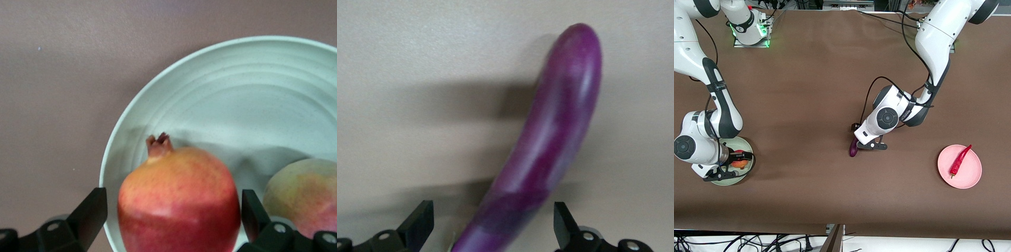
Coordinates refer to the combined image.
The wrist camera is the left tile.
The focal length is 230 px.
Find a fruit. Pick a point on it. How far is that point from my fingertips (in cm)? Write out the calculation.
Where the fingertips would meet: pixel (176, 194), depth ≈ 16.4 cm
Fruit: pixel (178, 202), depth ≈ 12.0 cm
Ahead = object depth - fingertip depth = 12.0 - 16.4 = -4.4 cm
Right of the fingertips ≈ 0.4 cm
Down from the fingertips ≈ -1.2 cm
Straight-line distance = √(ahead² + right² + down²) = √((-4.4)² + 0.4² + (-1.2)²) = 4.6 cm
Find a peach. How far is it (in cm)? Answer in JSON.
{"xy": [320, 198], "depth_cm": 12.1}
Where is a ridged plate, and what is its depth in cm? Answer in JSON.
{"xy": [267, 99], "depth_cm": 16.7}
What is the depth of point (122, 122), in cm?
15.2
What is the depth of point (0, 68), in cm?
17.4
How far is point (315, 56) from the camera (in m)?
0.145
